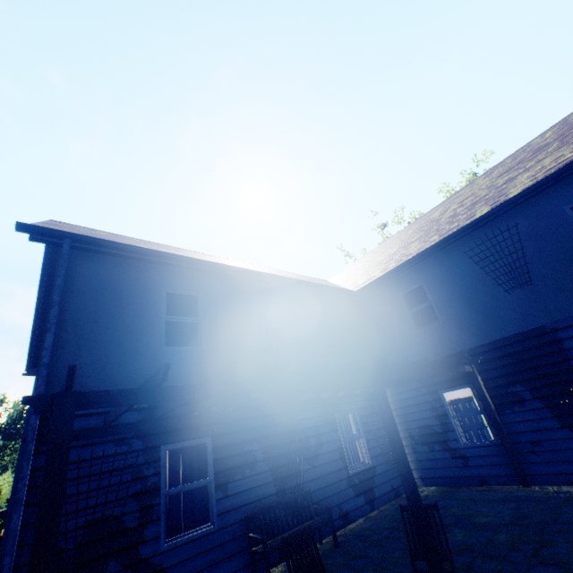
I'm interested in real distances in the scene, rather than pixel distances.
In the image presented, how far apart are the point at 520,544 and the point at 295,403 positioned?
16.1ft

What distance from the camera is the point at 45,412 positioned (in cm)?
251

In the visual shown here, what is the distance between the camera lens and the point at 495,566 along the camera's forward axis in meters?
4.25

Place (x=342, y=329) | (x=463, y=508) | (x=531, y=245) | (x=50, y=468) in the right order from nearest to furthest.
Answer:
(x=50, y=468)
(x=463, y=508)
(x=531, y=245)
(x=342, y=329)

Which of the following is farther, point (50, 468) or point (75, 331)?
point (75, 331)

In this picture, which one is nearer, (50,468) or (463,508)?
(50,468)

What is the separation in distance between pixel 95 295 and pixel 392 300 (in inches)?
371

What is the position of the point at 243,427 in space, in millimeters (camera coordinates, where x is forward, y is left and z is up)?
(6750, 1002, -3322)

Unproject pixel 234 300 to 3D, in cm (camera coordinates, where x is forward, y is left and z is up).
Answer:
(834, 152, -40)

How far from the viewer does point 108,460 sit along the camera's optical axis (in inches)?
198

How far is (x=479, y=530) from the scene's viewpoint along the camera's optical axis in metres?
5.45

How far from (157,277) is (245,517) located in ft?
18.5

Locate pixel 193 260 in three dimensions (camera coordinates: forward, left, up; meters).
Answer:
(7.61, 2.46, 0.70)

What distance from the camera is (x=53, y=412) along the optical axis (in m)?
2.51

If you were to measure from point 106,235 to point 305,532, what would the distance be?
10209 mm

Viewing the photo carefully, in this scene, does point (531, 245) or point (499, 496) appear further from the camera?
point (531, 245)

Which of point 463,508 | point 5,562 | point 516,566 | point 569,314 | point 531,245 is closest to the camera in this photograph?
point 5,562

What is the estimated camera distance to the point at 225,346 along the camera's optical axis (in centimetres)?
746

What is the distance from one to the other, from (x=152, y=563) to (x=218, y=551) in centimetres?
117

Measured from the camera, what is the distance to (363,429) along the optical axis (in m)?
9.02

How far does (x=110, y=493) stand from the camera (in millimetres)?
4836

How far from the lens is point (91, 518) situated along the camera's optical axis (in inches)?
180

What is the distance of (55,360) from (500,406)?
1063 cm
